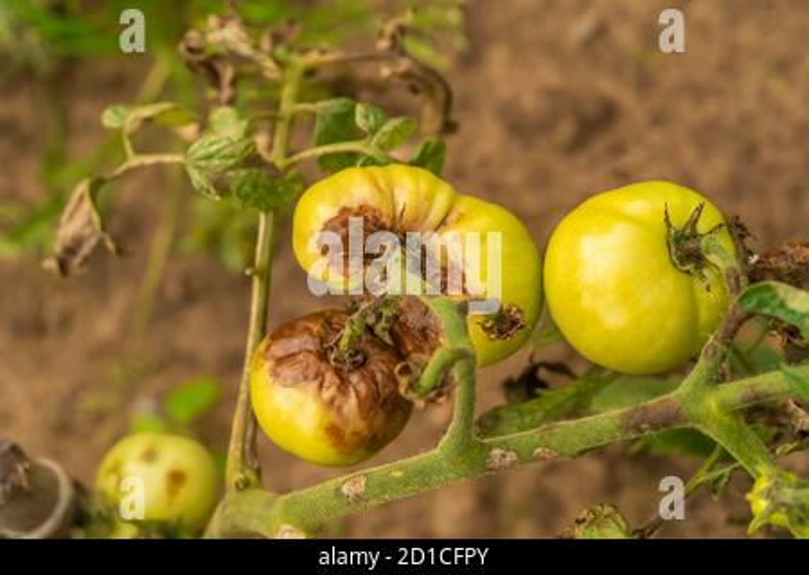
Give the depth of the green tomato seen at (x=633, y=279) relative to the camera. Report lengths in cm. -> 52.6 centimeters
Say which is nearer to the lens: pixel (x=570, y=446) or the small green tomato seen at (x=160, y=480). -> pixel (x=570, y=446)
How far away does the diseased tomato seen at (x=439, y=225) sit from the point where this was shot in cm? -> 54.6 centimeters
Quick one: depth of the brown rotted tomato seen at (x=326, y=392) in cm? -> 53.8 centimeters
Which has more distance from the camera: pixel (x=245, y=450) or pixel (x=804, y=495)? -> pixel (x=245, y=450)
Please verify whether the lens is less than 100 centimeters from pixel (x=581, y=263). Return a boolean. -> true
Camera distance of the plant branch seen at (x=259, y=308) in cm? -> 60.0 centimeters
